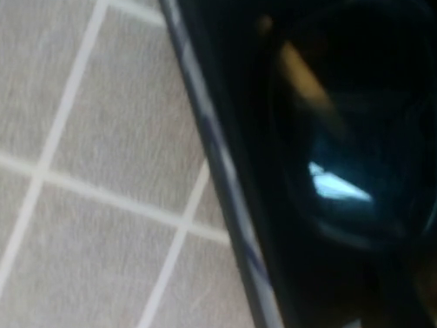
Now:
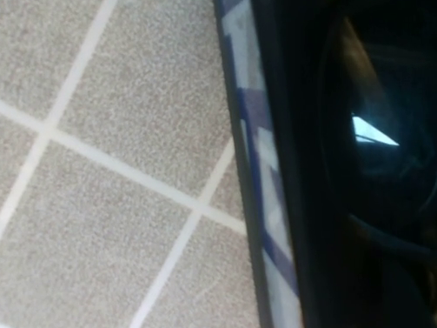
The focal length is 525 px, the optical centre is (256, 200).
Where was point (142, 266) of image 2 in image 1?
[139, 281]
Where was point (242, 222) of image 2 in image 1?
[225, 233]
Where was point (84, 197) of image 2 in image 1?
[79, 227]
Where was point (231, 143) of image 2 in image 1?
[206, 164]
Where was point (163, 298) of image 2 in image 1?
[161, 310]
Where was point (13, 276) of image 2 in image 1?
[26, 304]
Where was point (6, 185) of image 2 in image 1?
[11, 225]
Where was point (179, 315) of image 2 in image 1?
[177, 323]
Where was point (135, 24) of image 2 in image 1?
[107, 73]
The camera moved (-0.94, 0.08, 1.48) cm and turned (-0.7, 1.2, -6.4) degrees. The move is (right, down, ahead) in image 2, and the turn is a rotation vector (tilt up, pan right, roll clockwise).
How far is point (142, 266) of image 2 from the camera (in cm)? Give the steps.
Same point in image 1: (139, 281)
Lens distortion: small
With the camera's turn undone = (139, 281) rotated by (0.7, -1.2, 6.4) degrees = (120, 261)
Parallax in x = 120 - 142 = -22 px
Pixels from centre = 120 - 256 = -136 px
Depth = (focal length * move right - pixels from centre * move ahead) / parallax = (525 * (-0.94) - (-136) * 1.48) / (-22) = (-493.5 - (-201.28)) / (-22) = -292.22 / (-22) = 13.3 cm
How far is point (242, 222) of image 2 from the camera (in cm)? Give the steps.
Same point in image 1: (225, 233)
Lens distortion: small
With the camera's turn undone = (225, 233) rotated by (0.7, -1.2, 6.4) degrees = (211, 222)
Parallax in x = 211 - 242 = -31 px
Pixels from centre = 211 - 256 = -45 px
Depth = (focal length * move right - pixels from centre * move ahead) / parallax = (525 * (-0.94) - (-45) * 1.48) / (-31) = (-493.5 - (-66.6)) / (-31) = -426.9 / (-31) = 13.8 cm
